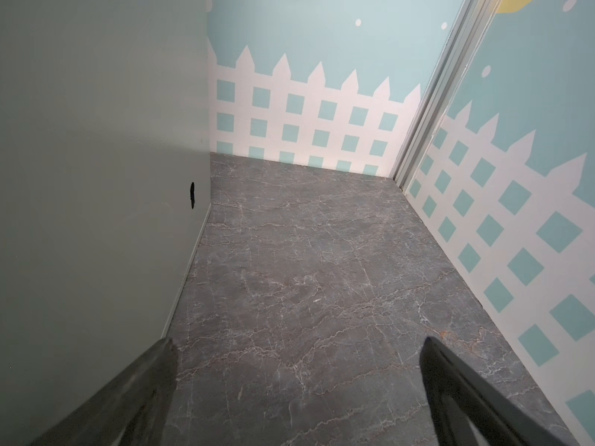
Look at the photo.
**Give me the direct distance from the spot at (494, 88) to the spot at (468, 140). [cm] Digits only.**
7

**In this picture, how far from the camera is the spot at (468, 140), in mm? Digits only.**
380

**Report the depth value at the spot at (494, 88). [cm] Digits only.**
34

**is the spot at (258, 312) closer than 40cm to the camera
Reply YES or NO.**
YES

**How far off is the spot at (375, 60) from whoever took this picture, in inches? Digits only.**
16

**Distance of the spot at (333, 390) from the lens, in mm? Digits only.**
193

